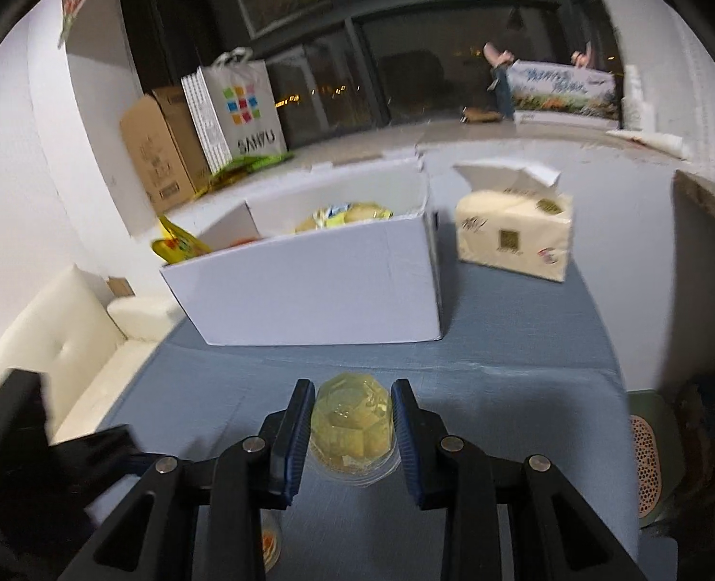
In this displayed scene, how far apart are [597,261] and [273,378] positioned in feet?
1.745

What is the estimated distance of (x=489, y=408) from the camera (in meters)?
0.187

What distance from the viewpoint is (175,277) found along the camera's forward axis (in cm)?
27.7

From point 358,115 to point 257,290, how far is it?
0.886 m

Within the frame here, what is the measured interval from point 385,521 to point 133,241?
103.2cm

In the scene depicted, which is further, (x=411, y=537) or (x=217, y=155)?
(x=217, y=155)

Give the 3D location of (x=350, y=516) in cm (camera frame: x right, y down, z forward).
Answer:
(-0.4, 14.2, 14.7)

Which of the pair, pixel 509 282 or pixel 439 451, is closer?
pixel 439 451

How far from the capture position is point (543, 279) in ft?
0.926

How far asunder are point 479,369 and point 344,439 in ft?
0.509

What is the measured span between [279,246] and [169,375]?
24.4 cm

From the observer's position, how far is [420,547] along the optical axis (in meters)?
0.120

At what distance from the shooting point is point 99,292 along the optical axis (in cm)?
101.6

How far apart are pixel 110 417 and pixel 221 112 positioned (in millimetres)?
849

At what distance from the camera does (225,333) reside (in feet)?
1.033

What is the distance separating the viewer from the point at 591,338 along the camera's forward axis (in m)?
0.202

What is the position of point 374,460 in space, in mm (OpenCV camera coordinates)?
(7, 67, 103)

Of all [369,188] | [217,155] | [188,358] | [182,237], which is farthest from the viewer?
[217,155]

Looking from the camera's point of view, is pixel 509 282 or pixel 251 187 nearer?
pixel 509 282

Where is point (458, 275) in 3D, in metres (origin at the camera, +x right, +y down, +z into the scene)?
(0.116, -0.018, 0.327)

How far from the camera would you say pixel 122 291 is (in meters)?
1.014

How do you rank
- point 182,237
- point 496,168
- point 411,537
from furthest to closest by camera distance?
point 182,237 → point 496,168 → point 411,537

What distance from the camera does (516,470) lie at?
0.065m
